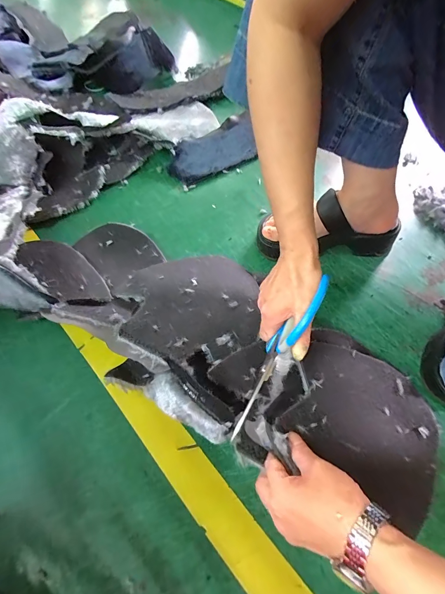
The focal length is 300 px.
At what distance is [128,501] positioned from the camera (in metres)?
0.335

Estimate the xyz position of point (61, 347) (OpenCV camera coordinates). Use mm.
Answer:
(-225, 71, 421)

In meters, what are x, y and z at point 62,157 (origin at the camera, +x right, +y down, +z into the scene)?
(-0.296, -0.258, 0.560)

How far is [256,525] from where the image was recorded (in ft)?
1.065

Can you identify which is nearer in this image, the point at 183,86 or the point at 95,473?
the point at 95,473

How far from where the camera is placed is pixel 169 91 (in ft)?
2.266

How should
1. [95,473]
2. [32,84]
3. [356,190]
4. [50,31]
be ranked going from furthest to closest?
[50,31] > [32,84] > [356,190] > [95,473]

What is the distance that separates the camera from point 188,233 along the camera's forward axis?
0.539 m

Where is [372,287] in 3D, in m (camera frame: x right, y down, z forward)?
(0.241, -0.016, 0.482)

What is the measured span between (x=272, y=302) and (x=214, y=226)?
0.271m

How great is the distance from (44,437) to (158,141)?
0.543 m

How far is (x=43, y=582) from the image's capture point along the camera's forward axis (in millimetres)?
301

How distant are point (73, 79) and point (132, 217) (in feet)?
1.462

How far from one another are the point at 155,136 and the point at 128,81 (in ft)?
0.710

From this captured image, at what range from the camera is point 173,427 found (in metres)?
0.373

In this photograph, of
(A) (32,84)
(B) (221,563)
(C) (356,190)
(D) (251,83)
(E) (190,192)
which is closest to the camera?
(D) (251,83)

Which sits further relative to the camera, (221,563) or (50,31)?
(50,31)

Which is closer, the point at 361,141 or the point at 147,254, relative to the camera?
the point at 361,141

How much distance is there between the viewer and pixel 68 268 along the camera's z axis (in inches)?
18.48

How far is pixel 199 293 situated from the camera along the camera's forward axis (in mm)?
430

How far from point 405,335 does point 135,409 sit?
0.393 meters

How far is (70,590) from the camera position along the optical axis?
0.982ft

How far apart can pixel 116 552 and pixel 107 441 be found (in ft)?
0.357
